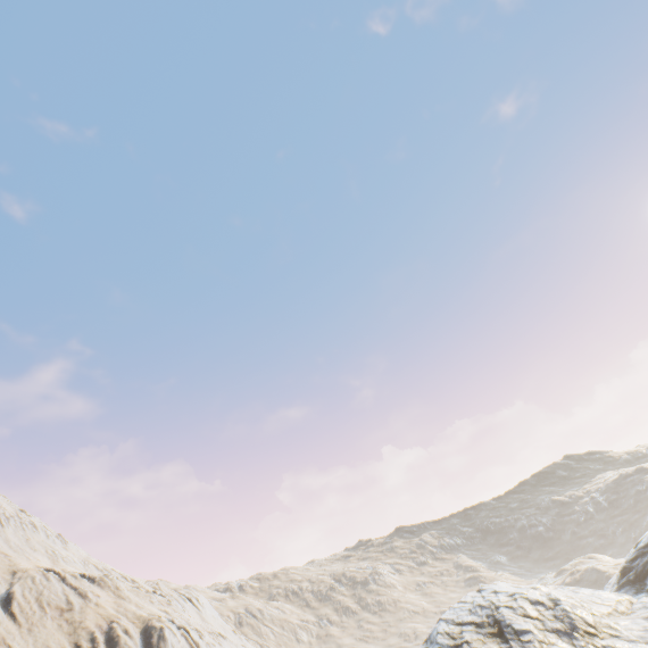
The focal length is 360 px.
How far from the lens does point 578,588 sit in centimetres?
2980

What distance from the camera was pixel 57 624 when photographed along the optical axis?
118ft

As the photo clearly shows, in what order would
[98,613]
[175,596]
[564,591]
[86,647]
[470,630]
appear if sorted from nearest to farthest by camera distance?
[470,630] < [564,591] < [86,647] < [98,613] < [175,596]

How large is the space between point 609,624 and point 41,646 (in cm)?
4435

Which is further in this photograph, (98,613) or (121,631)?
(98,613)

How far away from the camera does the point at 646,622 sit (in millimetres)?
21200

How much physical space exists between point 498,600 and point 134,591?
1667 inches

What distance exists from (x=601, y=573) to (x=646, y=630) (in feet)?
225

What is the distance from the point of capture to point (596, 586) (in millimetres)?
68182

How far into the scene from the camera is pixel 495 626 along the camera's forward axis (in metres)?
23.0

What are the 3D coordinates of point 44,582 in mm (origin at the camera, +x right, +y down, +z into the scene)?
(-30347, 28198, 41232)

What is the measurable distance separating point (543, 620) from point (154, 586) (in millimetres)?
69384

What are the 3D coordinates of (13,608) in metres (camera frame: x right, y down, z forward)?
(-29.80, 27.36, 36.45)

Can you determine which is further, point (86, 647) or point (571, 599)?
point (86, 647)

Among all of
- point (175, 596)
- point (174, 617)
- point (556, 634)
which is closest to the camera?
point (556, 634)

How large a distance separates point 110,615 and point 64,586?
26.3 feet

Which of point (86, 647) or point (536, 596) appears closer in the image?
point (536, 596)

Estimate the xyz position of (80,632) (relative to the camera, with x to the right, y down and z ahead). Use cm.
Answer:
(-2279, 2898, 3540)

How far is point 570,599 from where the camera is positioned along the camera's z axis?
25484mm

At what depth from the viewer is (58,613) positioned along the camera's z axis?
37621 mm

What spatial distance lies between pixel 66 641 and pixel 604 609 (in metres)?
44.7

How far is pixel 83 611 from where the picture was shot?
3872 centimetres

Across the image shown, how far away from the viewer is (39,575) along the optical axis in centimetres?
4222
